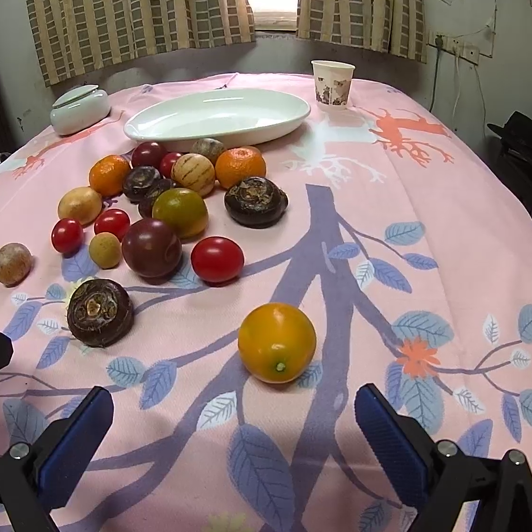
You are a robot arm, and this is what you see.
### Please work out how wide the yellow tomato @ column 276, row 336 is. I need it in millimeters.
36

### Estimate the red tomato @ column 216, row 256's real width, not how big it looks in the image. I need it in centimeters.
3.2

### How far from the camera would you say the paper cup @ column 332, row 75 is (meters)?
0.331

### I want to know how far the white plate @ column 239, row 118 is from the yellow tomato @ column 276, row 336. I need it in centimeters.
37.4

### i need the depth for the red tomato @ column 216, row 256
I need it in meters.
0.175

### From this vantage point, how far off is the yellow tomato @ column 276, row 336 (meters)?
0.124

